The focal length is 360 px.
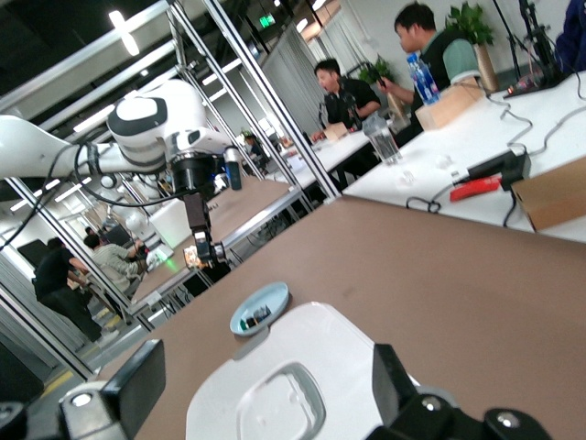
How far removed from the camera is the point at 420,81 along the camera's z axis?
1424 mm

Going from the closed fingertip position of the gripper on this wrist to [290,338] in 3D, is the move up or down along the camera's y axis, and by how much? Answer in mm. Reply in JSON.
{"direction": "down", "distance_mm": 92}

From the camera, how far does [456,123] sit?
1.366 meters

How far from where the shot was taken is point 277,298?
92.3 centimetres

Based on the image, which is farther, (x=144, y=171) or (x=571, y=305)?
(x=144, y=171)

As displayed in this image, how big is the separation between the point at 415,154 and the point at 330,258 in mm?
619

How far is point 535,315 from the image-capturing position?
47.0 cm

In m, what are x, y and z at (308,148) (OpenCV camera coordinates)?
(0.050, -0.288, 1.394)

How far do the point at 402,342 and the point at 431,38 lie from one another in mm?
2042

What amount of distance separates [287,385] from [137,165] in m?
0.480

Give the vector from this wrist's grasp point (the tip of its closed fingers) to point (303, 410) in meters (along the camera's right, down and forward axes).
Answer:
(0.019, 0.122, 0.177)

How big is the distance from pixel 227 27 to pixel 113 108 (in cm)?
78.1

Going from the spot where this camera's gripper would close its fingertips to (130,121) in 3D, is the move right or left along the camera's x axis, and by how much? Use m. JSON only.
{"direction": "left", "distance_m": 0.262}

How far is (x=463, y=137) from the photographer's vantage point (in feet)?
3.888

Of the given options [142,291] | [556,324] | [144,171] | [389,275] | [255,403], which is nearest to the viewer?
[255,403]

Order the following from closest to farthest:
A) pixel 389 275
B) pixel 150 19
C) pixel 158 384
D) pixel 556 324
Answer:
pixel 158 384, pixel 556 324, pixel 389 275, pixel 150 19

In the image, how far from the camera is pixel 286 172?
2132 millimetres

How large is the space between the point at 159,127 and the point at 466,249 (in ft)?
1.968

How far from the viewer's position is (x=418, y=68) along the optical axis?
1406 mm

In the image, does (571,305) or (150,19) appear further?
(150,19)

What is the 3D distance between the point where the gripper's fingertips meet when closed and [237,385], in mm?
312

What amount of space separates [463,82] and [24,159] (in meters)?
1.518

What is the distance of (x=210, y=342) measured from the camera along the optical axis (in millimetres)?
980

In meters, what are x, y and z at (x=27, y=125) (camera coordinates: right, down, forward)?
(-0.487, -0.175, 0.636)

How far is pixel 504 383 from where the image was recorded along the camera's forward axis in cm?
41.7

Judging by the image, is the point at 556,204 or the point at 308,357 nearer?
the point at 308,357

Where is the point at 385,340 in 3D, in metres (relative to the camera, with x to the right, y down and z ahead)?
(0.151, 0.200, 0.593)
